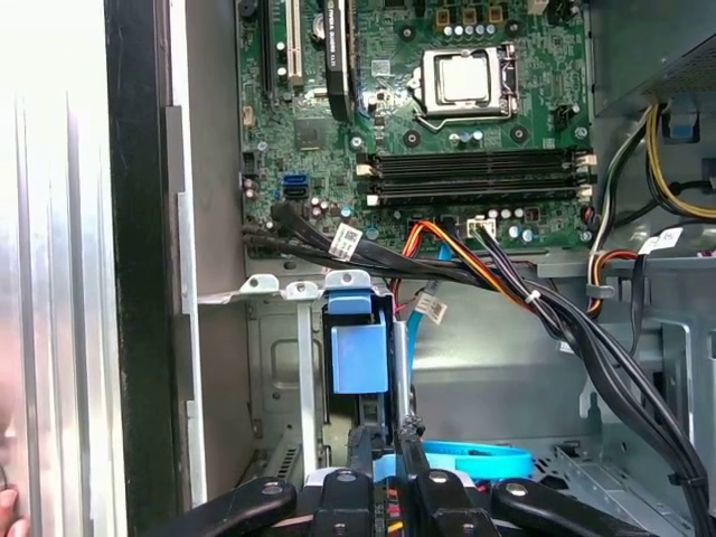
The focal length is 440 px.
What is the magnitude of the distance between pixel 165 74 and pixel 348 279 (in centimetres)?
10.1

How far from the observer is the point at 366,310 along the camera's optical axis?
16.9cm

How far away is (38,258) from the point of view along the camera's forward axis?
0.332 meters

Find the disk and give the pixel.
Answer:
(358, 352)

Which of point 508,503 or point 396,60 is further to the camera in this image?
point 396,60

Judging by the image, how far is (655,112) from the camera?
29.6 centimetres

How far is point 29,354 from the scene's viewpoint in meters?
0.333

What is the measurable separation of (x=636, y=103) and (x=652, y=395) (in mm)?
197

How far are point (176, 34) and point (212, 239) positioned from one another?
0.106 meters

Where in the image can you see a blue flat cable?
(481, 459)

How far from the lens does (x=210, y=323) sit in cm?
24.6

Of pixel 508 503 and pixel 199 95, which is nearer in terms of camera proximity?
pixel 508 503

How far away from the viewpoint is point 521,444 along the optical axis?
32.6 cm

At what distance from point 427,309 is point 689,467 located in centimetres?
14.8

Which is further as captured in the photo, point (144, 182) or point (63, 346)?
point (63, 346)

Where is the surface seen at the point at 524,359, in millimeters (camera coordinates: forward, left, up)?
(330, -124, -64)

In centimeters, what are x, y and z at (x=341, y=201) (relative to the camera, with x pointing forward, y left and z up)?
(31.2, 1.2, 5.0)

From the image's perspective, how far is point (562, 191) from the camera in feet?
0.947

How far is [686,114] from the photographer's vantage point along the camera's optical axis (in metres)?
0.318
